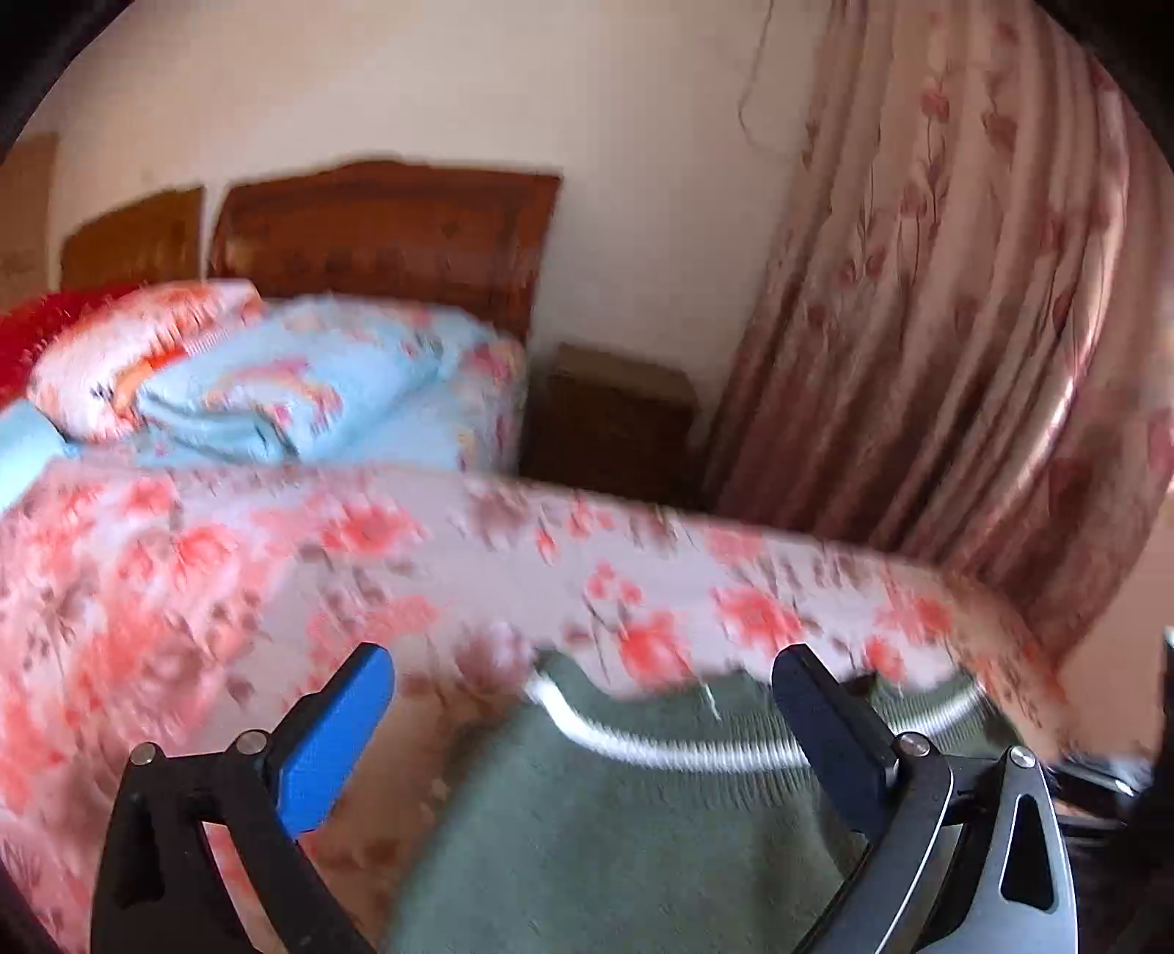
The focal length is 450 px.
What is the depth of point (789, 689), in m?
0.10
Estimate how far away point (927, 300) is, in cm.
54.2
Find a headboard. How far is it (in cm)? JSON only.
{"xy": [381, 227], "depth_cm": 122.5}
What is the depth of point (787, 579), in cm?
36.0
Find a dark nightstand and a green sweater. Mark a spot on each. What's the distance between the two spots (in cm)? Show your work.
Dark nightstand: pixel (609, 425), depth ≈ 135.9 cm
Green sweater: pixel (560, 846), depth ≈ 15.3 cm
Difference across the image ≈ 41.1 cm
Depth difference = 135.9 - 15.3 = 120.6 cm
Total distance = √(difference across the image² + depth difference²) = √(41.1² + 120.6²) = 127.4 cm
